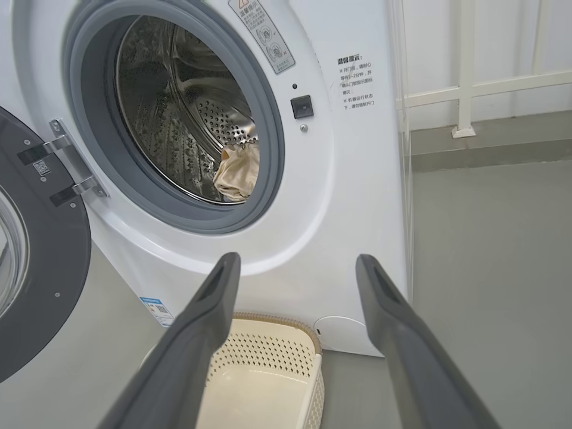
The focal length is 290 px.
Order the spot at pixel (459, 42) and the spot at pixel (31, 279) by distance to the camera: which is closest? The spot at pixel (31, 279)
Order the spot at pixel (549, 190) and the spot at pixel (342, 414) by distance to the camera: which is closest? The spot at pixel (342, 414)
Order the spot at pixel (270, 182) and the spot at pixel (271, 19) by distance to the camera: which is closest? The spot at pixel (271, 19)
